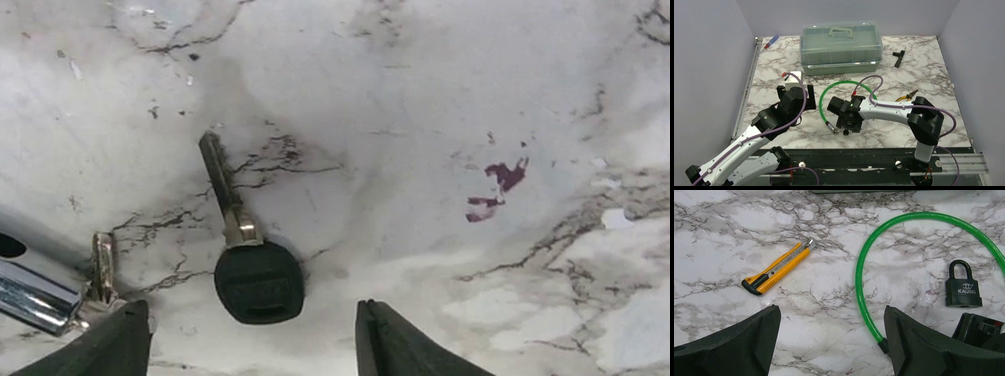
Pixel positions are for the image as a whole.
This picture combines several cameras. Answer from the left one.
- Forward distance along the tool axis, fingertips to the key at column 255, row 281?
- 1.9 cm
